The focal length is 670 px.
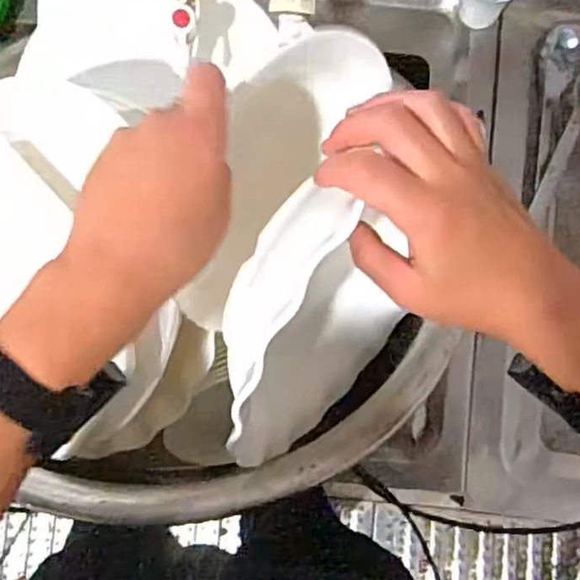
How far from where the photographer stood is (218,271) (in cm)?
48.2

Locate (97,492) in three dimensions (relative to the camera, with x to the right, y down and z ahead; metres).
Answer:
(-0.141, 0.148, 0.475)

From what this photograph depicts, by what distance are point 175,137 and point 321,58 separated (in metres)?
0.180

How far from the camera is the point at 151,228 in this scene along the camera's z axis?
1.095ft

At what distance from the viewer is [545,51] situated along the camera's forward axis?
76.5 cm

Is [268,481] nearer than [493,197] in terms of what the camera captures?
No

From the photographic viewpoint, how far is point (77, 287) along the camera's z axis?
317 mm

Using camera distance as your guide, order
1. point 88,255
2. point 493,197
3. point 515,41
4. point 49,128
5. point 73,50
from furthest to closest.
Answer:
point 515,41 > point 73,50 > point 49,128 > point 493,197 > point 88,255

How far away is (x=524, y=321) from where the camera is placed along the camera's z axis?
1.210 ft

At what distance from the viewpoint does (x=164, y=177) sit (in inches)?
13.37

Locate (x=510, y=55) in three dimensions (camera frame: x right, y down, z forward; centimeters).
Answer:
(24.3, -26.0, 76.5)

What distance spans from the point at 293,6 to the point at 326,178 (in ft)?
0.894

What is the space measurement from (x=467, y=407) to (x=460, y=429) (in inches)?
0.96

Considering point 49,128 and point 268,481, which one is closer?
point 268,481

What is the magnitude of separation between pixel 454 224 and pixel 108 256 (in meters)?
0.180

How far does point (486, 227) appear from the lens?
35.7cm

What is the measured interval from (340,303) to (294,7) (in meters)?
0.257

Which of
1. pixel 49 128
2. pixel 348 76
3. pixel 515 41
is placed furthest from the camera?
pixel 515 41

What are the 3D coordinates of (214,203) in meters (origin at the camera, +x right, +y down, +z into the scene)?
(-0.041, -0.046, 0.360)

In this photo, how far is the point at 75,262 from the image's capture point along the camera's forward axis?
322mm

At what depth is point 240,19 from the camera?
64.6 cm

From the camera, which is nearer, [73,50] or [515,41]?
[73,50]

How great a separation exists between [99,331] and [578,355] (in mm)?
256
